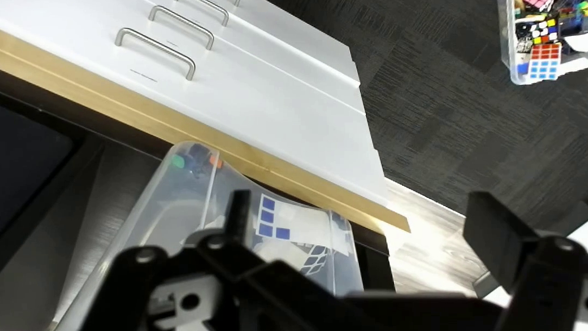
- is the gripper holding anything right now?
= no, it doesn't look like the gripper is holding anything.
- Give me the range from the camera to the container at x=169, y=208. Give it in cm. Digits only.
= 34.7
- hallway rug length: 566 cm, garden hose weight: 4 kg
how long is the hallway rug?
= the hallway rug is 566 cm long.
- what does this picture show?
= a tilted view from a gripper of white drawers with metal handles, a clear plastic bin below them, and another bin of colorful items on a dark carpet.
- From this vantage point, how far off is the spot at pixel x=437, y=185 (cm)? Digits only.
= 158.1
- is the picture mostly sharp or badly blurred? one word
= sharp
